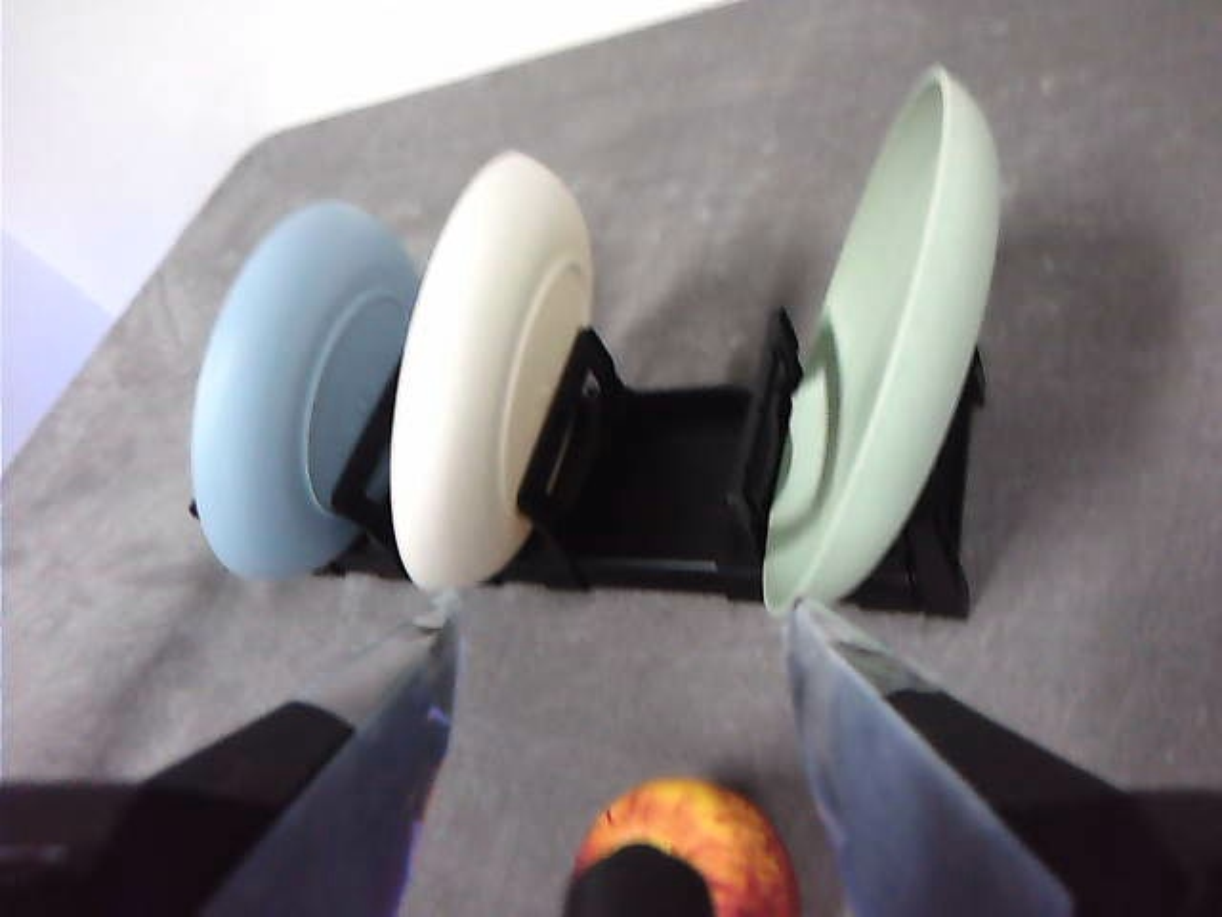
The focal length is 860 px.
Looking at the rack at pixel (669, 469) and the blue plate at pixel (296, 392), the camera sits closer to the blue plate.
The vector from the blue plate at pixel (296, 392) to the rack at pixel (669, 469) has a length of 7.3 in.
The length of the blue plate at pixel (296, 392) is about 7.2 in.
